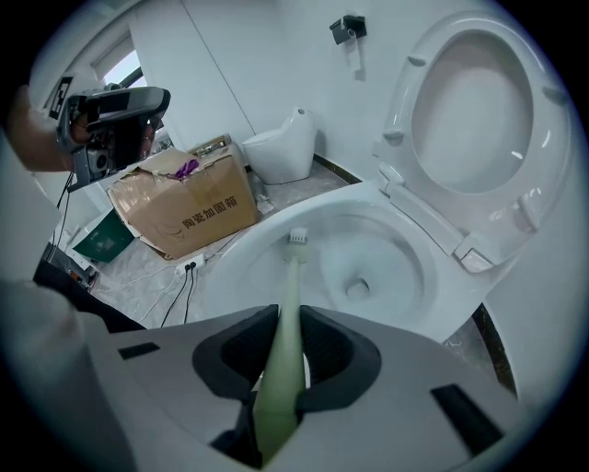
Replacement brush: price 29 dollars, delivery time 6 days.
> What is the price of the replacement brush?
29 dollars
> Is the white ceramic toilet bowl near (230,268) nearer the camera than pixel (237,213) is?
Yes
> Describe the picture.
A gripper holds a pale green brush over an open white toilet in a white-walled room, with a cardboard box, another white toilet and a hand holding a second device in the background.
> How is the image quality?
It is a fairly bright wide-angle fisheye view with dark corners and slightly soft detail.
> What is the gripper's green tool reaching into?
The green-handled brush is reaching into the open toilet bowl.
